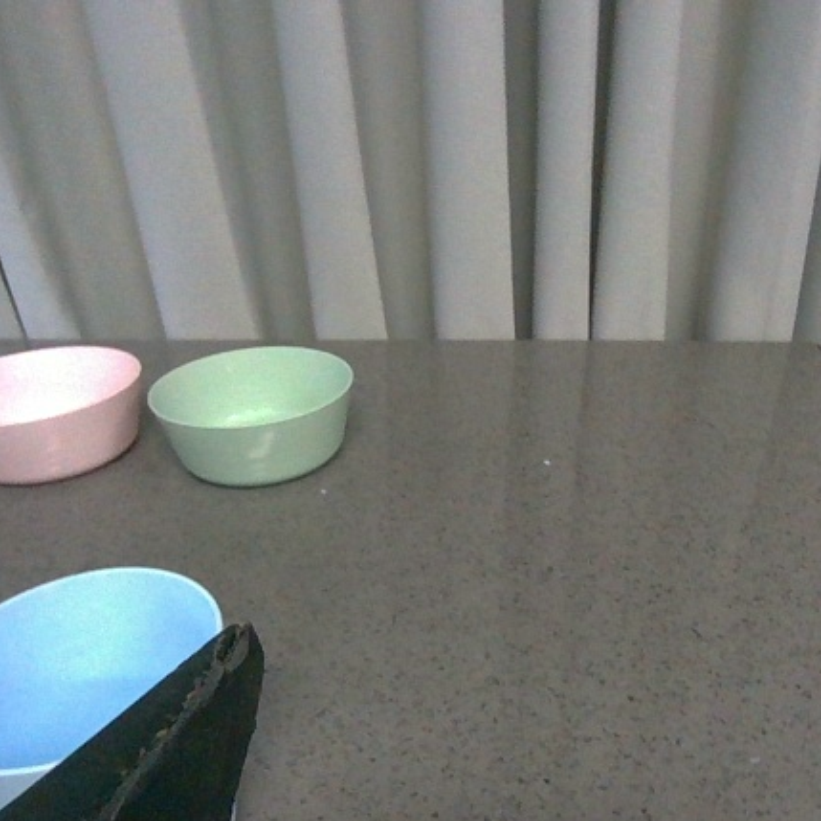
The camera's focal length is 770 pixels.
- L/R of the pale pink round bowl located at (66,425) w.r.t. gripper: Left.
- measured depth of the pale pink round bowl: 42.3 centimetres.
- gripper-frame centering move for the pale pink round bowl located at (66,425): 24.3 centimetres to the left / 12.2 centimetres down.
